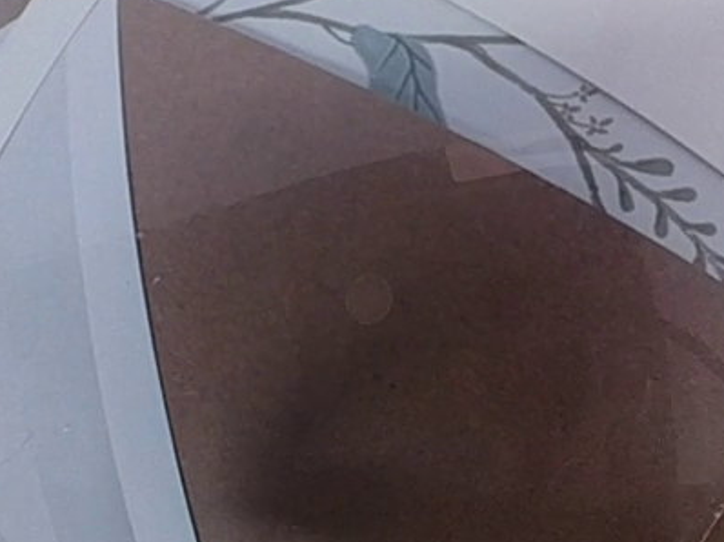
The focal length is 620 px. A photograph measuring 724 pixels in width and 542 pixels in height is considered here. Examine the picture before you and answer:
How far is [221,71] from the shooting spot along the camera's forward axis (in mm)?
126

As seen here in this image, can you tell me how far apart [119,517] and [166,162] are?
0.078 m

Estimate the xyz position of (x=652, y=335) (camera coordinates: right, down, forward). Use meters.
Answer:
(0.050, 0.011, 0.098)

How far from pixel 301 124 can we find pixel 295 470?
6.6 cm

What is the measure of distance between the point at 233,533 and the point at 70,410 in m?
0.048

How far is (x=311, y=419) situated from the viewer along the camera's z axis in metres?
0.113

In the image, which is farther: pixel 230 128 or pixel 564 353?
pixel 230 128

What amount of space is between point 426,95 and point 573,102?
0.027 metres

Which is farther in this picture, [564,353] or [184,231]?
[184,231]

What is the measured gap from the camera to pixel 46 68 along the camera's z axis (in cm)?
14.2

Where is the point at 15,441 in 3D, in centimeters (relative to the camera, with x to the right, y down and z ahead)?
(-8.6, 4.1, 13.2)

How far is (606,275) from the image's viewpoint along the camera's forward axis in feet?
0.332

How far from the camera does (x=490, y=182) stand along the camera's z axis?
0.355ft

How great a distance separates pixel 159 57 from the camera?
0.430 feet

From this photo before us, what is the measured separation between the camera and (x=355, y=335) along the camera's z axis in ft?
0.367

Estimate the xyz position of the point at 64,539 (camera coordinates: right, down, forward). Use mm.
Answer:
(-71, 62, 126)

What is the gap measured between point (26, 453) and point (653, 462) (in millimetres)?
137

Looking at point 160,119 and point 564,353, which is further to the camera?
point 160,119

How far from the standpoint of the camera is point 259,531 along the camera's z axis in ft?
0.372

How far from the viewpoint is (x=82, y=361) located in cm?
12.8

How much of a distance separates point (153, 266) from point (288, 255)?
0.031 metres
